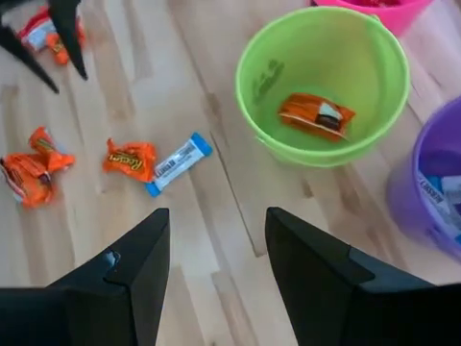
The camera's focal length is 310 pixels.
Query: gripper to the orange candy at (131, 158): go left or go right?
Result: left
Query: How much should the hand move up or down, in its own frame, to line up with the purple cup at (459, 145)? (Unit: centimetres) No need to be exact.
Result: down by 3 centimetres
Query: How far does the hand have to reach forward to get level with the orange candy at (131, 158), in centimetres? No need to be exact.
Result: about 29 centimetres
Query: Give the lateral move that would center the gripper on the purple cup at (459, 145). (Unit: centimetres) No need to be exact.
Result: right by 27 centimetres
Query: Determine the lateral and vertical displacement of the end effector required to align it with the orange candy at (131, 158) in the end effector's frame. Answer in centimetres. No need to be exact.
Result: left by 10 centimetres, down by 7 centimetres
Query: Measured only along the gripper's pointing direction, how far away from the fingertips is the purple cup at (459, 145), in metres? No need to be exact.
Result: about 0.22 metres
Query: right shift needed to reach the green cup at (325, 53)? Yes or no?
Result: yes
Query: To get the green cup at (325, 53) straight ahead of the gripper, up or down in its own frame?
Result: up
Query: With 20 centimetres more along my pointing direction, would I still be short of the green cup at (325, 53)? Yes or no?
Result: yes
